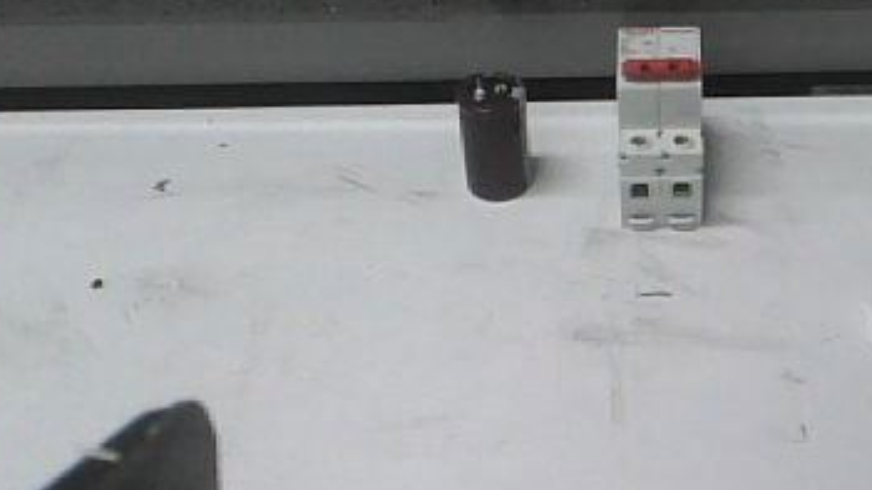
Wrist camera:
**What size is the breaker at (659, 130) along its longest edge, in inches?**
3.3 in

**Width of the breaker at (659, 130) greater than 3.2 in? Yes or no?**
No

**From this vantage point, how far off is the breaker at (659, 130), in inches?**
19.9 in

